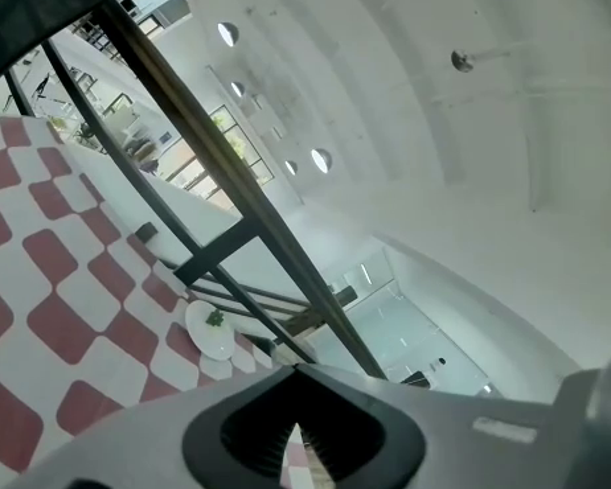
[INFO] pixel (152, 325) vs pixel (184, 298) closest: Pixel (152, 325)
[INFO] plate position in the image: (209, 332)
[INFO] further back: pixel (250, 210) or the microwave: No microwave in this image
